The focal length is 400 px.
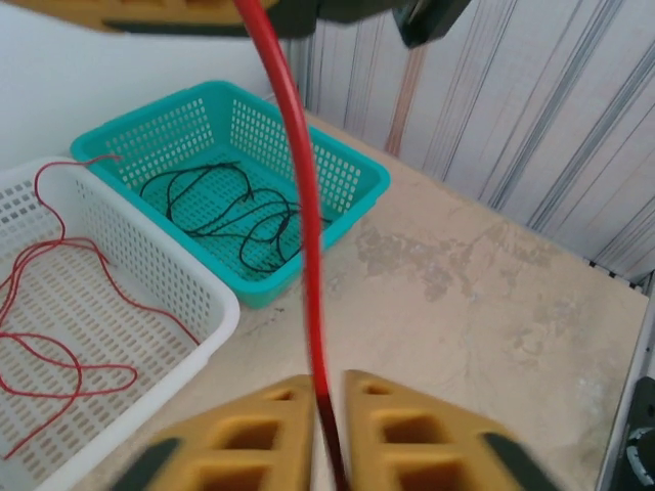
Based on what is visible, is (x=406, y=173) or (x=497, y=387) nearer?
(x=497, y=387)

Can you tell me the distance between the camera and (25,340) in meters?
0.434

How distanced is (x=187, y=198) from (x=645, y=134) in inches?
25.16

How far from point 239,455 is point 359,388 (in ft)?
0.098

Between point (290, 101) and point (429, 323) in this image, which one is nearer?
point (290, 101)

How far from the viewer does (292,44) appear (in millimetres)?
787

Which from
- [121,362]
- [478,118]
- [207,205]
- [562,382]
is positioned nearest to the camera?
[121,362]

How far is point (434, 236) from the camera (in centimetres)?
60.2

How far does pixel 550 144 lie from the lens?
602mm

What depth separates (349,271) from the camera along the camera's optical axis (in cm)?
54.5

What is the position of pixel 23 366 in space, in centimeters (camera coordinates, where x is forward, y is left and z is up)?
(41.6, 31.7, -13.1)

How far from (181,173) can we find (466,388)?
0.508 meters

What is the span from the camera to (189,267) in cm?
39.9

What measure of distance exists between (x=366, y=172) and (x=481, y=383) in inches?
11.63

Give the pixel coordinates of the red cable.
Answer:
(304, 205)

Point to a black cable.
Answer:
(230, 210)

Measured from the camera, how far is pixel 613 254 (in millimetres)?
632

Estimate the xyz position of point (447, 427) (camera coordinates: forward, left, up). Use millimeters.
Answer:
(65, -20, -30)

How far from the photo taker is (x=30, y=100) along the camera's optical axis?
532 millimetres
